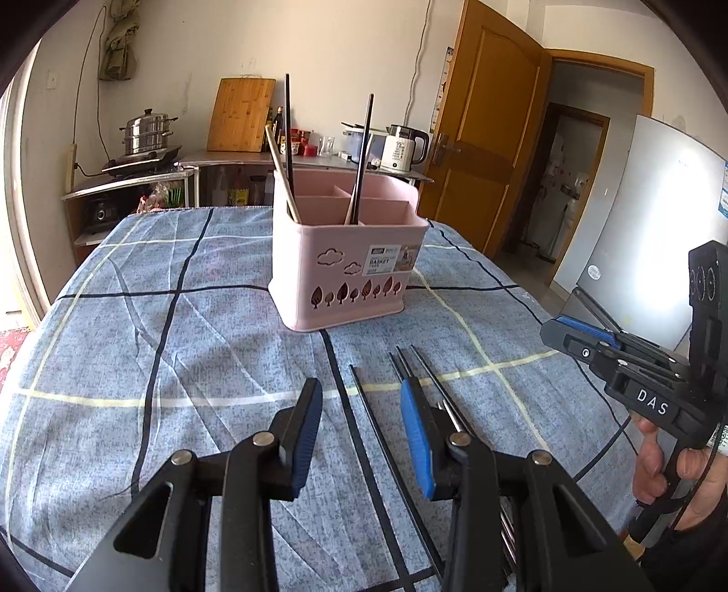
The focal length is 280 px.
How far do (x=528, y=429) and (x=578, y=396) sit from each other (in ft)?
0.389

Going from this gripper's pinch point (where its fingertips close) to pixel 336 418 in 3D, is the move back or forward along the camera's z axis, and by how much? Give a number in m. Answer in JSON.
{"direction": "forward", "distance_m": 0.070}

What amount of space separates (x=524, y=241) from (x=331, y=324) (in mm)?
3579

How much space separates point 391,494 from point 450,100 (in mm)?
1580

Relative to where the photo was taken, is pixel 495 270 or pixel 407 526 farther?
pixel 495 270

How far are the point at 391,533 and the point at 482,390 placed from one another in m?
0.160

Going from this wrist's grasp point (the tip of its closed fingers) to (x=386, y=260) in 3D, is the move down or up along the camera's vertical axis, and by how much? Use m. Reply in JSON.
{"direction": "up", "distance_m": 0.086}

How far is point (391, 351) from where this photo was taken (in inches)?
10.64

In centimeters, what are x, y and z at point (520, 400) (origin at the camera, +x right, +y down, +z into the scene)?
(16.4, 8.9, 24.1)

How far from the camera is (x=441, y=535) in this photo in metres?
0.136

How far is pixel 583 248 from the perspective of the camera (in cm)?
200.8

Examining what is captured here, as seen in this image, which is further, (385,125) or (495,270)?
(385,125)

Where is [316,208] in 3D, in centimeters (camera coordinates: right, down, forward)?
(-4.0, -9.7, 24.5)

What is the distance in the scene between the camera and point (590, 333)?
0.138 m

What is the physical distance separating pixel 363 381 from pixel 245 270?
20.7 centimetres

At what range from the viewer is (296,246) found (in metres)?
0.223

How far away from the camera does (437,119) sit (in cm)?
116.4

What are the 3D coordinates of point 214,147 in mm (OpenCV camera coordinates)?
(-757, -868, 1133)

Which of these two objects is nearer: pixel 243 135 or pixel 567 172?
pixel 243 135

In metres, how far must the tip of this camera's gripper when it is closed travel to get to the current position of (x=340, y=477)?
0.081

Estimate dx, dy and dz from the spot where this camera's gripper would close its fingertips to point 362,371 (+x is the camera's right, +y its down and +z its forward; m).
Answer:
(0.003, 0.016, 0.110)

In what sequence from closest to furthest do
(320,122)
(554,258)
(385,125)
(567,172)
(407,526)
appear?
(407,526)
(320,122)
(385,125)
(567,172)
(554,258)

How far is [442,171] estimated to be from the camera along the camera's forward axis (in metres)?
1.332

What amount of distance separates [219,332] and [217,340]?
0.037 feet

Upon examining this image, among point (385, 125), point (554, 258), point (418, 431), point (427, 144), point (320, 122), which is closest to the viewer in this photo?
point (418, 431)

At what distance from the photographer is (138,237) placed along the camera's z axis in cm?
35.5

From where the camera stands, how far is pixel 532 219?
2.892 m
